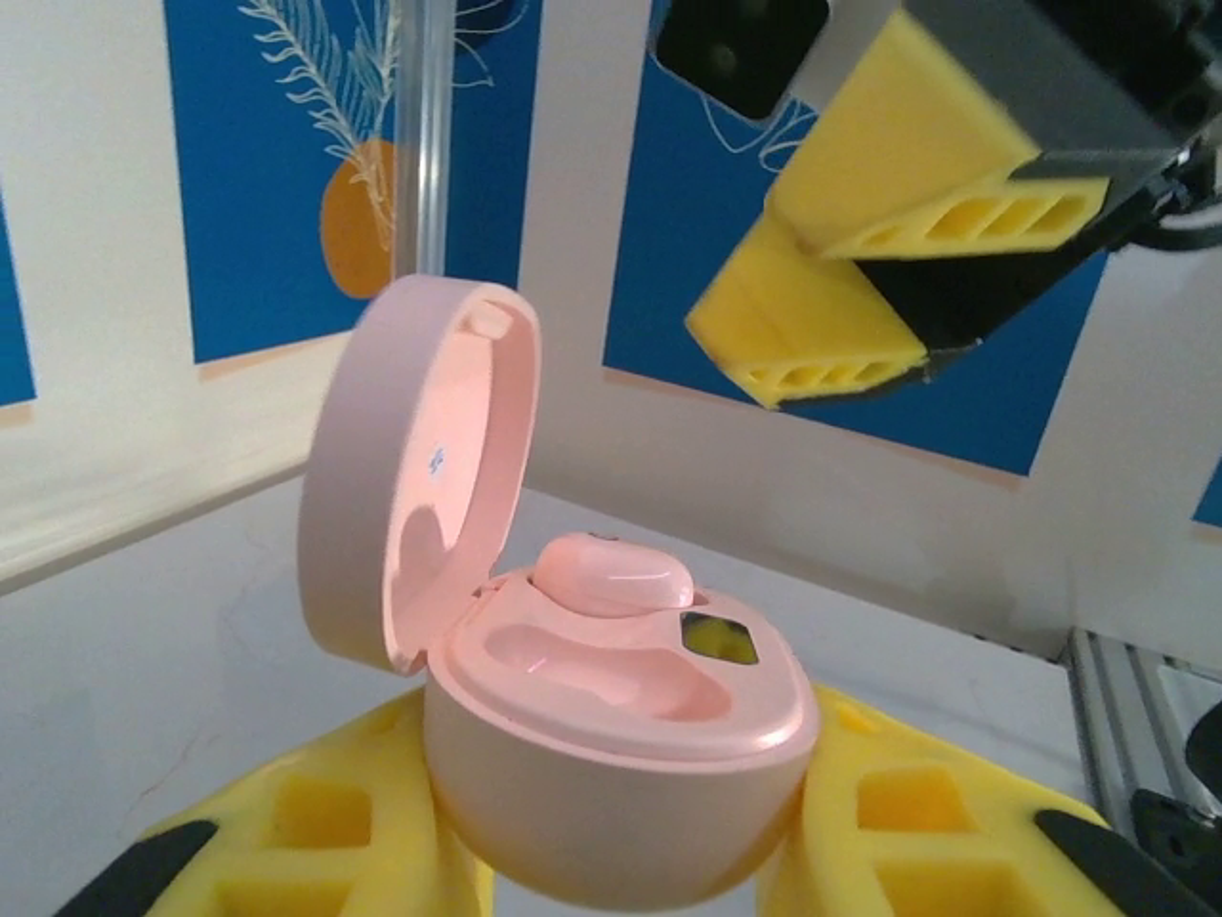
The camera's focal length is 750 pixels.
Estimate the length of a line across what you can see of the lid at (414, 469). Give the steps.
Actual span ≈ 3.9 cm
Opposite edges: (362, 662), (466, 281)
Span in pixels = sqrt((466 - 362)^2 + (662 - 281)^2) = 395 px
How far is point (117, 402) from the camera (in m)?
0.581
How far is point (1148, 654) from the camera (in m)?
0.642
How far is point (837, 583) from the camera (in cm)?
75.8
